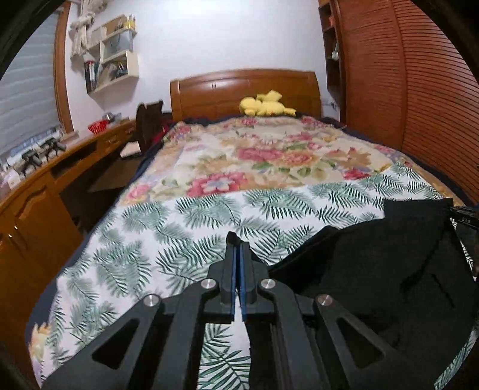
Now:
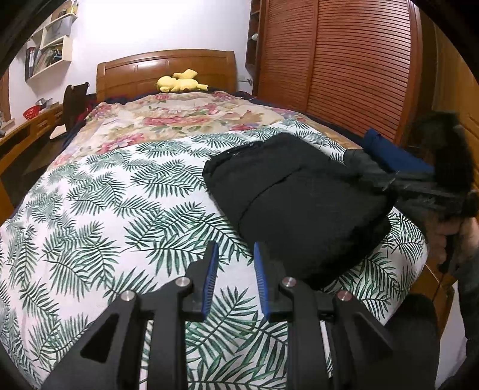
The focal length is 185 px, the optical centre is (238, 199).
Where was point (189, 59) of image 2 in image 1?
[269, 79]
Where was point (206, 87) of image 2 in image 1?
[293, 112]
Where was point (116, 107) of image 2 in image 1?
[197, 129]
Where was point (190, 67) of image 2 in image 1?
[273, 87]
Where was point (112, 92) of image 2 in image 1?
[190, 112]
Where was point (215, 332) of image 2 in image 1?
out of view
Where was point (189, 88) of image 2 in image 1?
[276, 112]
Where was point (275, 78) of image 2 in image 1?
[364, 104]
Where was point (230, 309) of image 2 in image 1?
out of view
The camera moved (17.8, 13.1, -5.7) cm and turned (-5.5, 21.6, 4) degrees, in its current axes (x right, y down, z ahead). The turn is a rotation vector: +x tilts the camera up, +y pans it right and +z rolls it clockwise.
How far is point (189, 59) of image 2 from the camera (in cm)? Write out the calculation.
In image 1: (269, 79)
Lens distortion: too large to triangulate
Depth ≈ 142.9 cm
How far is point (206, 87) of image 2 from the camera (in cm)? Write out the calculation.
In image 1: (293, 112)
Lens distortion: too large to triangulate
Depth ≈ 146.7 cm
